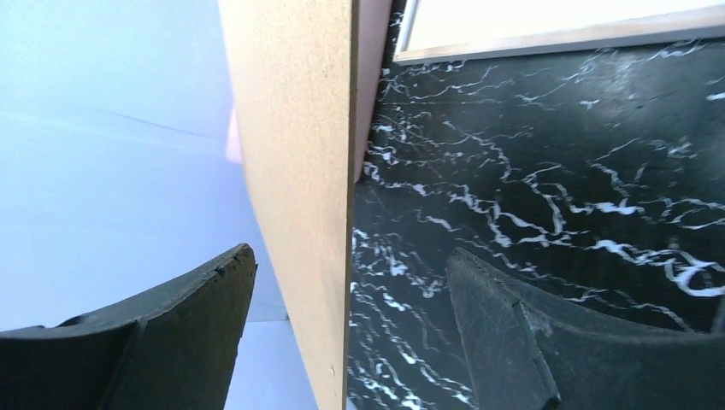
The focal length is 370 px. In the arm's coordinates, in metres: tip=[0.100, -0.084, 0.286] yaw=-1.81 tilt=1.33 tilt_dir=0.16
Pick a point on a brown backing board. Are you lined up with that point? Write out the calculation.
Brown backing board: pixel (698, 23)
Where the gripper would land if lowered vertically: (349, 252)
Gap right in the image ≈ 0.067 m
Gap up in the image ≈ 0.179 m
Image right, in the arm's axes = (cos(yaw), sin(yaw)) = (cos(-1.81), sin(-1.81)) = (-0.237, -0.972)
Image up, in the arm's axes = (-sin(yaw), cos(yaw)) = (0.972, -0.237)
Move = gap right * image right + gap up * image up = 0.067 * (-0.237, -0.972) + 0.179 * (0.972, -0.237) = (0.158, -0.108) m
New position = tip + move = (0.100, -0.084) + (0.158, -0.108) = (0.258, -0.192) m
Length of the move = sqrt(0.158^2 + (-0.108)^2) = 0.191 m
Lined up (within 0.02 m)? 0.191 >= 0.02, so no
